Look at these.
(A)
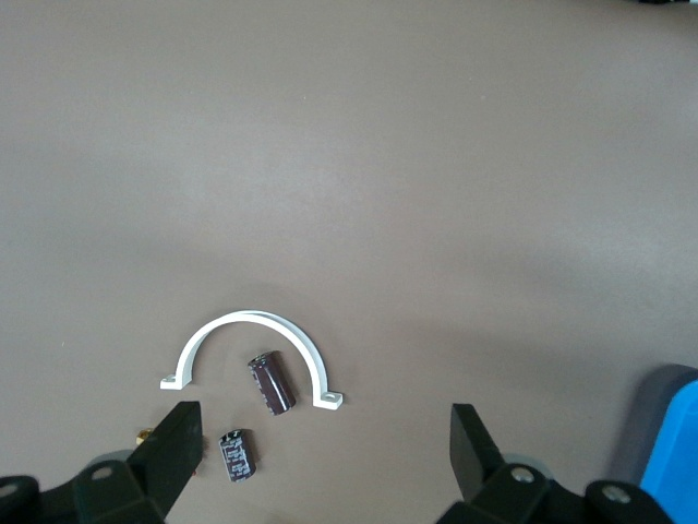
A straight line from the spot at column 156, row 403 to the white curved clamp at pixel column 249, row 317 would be 170 mm long.
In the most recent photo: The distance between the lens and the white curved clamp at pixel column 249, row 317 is 442 mm.
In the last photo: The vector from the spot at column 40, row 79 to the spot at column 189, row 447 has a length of 517 mm.
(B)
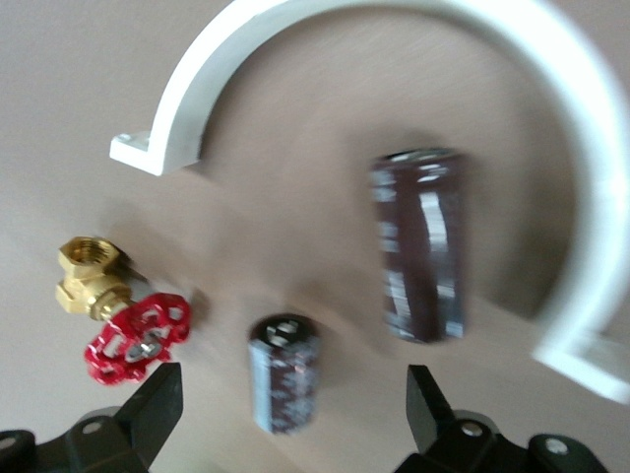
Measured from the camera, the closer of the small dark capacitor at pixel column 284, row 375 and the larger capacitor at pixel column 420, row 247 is the larger capacitor.
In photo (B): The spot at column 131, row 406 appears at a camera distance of 117 mm.
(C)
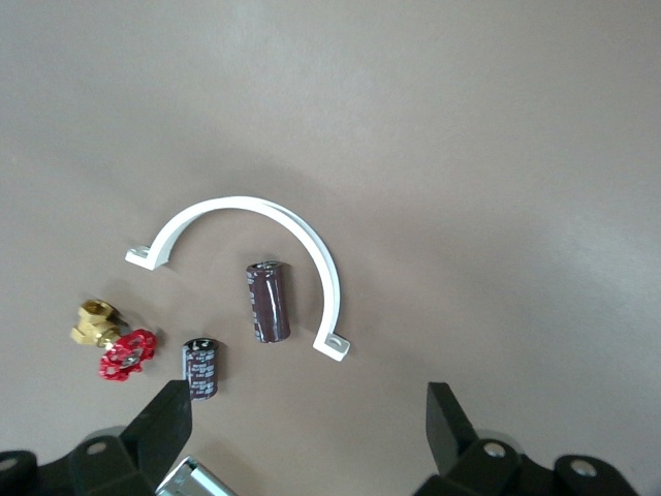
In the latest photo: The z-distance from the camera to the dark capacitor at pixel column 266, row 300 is 317 mm.
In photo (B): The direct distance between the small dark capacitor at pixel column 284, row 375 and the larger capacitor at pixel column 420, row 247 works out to 81 mm.
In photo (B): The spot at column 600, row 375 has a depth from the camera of 116 mm.
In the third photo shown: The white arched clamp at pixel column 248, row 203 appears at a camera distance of 309 mm.
